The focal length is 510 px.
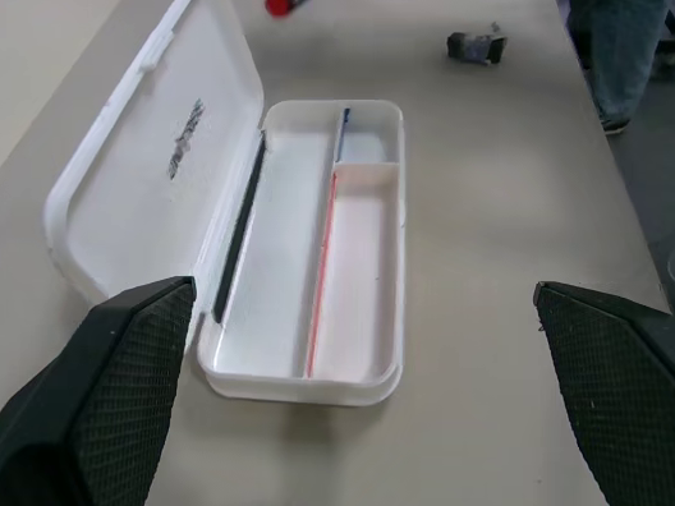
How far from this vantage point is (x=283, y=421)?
20.9 centimetres

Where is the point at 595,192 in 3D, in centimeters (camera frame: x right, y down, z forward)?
(14.3, -3.4, 27.9)

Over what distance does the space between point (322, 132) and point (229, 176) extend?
0.076 m

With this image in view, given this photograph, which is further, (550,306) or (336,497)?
(336,497)

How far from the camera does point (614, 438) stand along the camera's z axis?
0.245 feet

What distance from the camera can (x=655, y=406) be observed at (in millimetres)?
66

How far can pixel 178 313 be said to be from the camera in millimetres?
94

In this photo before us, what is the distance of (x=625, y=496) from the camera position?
0.072 m

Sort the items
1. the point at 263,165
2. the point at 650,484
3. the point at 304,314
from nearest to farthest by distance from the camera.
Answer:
the point at 650,484 → the point at 304,314 → the point at 263,165

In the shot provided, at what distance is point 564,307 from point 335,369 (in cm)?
13.9

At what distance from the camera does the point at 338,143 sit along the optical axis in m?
0.302

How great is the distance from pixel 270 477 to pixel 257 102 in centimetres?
22.0

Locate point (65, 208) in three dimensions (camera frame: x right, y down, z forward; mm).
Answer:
(-82, -13, 150)

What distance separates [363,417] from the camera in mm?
207

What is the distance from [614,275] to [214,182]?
0.669 feet

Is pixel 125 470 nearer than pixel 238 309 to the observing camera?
Yes

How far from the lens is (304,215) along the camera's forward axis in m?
0.278

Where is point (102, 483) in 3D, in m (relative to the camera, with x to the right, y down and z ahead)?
(-0.030, 0.029, 0.062)

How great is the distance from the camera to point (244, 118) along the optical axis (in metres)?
0.303

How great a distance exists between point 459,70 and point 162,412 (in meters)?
0.345

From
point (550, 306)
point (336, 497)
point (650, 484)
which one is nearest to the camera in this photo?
point (650, 484)

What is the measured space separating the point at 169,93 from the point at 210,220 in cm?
6.3

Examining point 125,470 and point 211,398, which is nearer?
point 125,470
